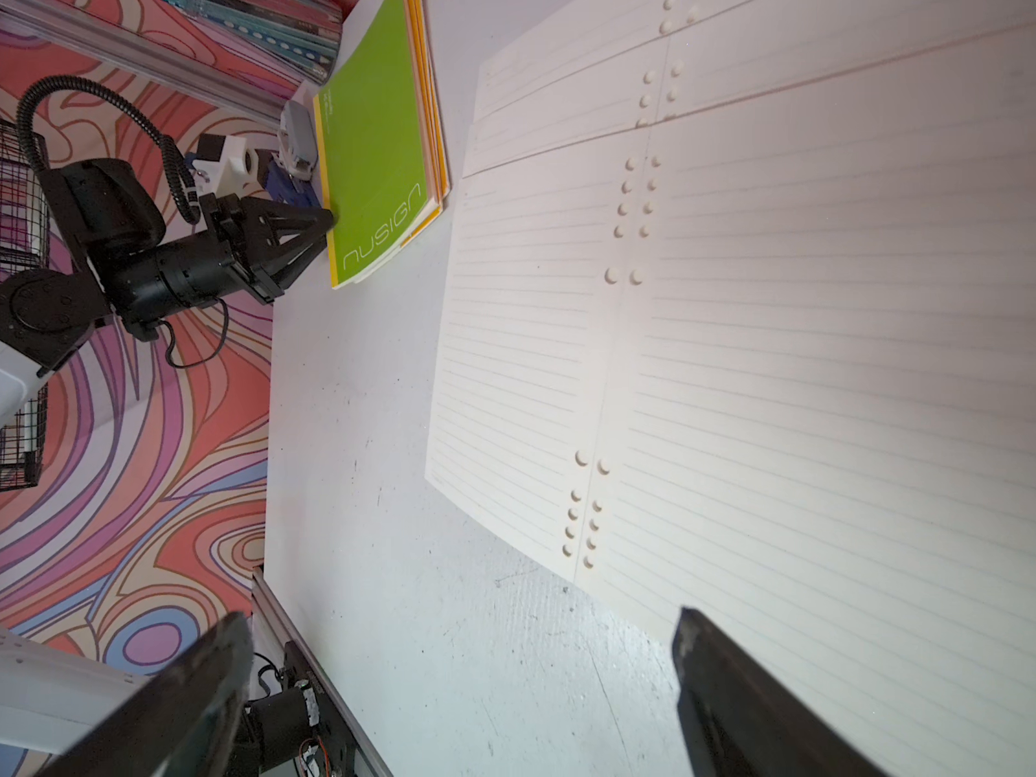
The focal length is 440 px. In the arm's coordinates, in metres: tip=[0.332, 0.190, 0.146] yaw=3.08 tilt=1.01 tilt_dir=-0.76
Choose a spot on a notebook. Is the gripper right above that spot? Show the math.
Notebook: at (376, 181)
Where the gripper would land: (721, 547)
Offset right in the picture: about -0.262 m
Offset up in the picture: about 0.257 m
Picture right, in the arm's axes = (cos(yaw), sin(yaw)) = (cos(3.08), sin(3.08)) = (-0.998, 0.062)
Picture up, in the arm's axes = (-sin(yaw), cos(yaw)) = (-0.062, -0.998)
Move = offset right * picture right + offset up * picture up = -0.262 * (-0.998, 0.062) + 0.257 * (-0.062, -0.998) = (0.246, -0.273) m
Target = tip + move = (0.332, 0.190) + (0.246, -0.273) = (0.578, -0.083) m
Length of the move = sqrt(0.246^2 + (-0.273)^2) = 0.367 m
Lined up (within 0.02 m)? 0.367 >= 0.02, so no
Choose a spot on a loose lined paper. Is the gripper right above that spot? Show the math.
Loose lined paper: at (806, 337)
Where the gripper would land: (721, 547)
Offset right in the picture: about 0.035 m
Offset up in the picture: about 0.076 m
Picture right, in the arm's axes = (cos(yaw), sin(yaw)) = (cos(3.08), sin(3.08)) = (-0.998, 0.062)
Picture up, in the arm's axes = (-sin(yaw), cos(yaw)) = (-0.062, -0.998)
Move = offset right * picture right + offset up * picture up = 0.035 * (-0.998, 0.062) + 0.076 * (-0.062, -0.998) = (-0.040, -0.074) m
Target = tip + move = (0.332, 0.190) + (-0.040, -0.074) = (0.292, 0.116) m
Length of the move = sqrt((-0.040)^2 + (-0.074)^2) = 0.084 m
Lined up (within 0.02 m)? 0.084 >= 0.02, so no
